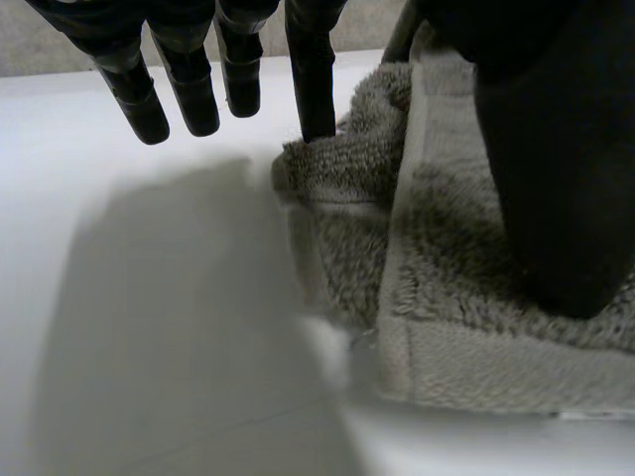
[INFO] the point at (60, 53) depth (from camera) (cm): 46.4
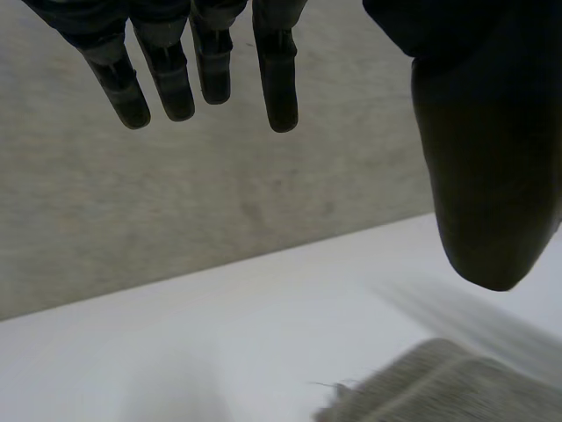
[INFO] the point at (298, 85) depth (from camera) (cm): 70.6
